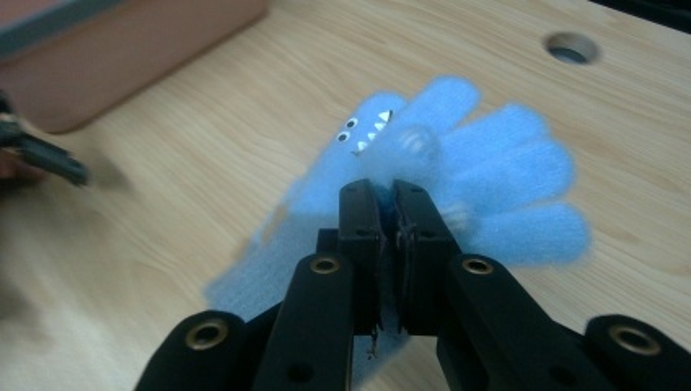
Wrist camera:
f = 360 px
Identify the one closer to the camera: point x=613, y=113 or point x=580, y=210.
Answer: point x=580, y=210
Which is closer to where the photo was taken from, point x=259, y=232 or point x=668, y=123?
Answer: point x=259, y=232
In this picture, how far from the camera is point x=44, y=87, in cm?
Answer: approximately 25.6 cm
For this image, is the camera closer to point x=38, y=248 or not, when compared with point x=608, y=126?
Answer: yep
Next, the distance between point x=580, y=210 and point x=608, y=126. In cm, please.
Answer: approximately 9.0 cm
